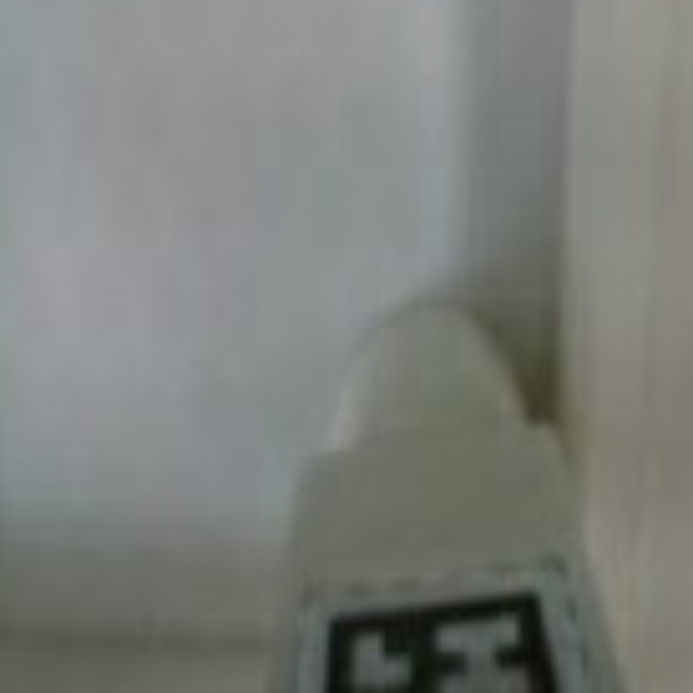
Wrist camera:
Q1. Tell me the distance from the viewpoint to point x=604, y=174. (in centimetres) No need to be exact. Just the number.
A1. 9

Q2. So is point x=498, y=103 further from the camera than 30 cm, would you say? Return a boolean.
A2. False

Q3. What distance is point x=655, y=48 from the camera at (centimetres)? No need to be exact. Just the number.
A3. 9

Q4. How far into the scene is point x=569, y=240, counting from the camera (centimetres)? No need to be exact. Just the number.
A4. 12

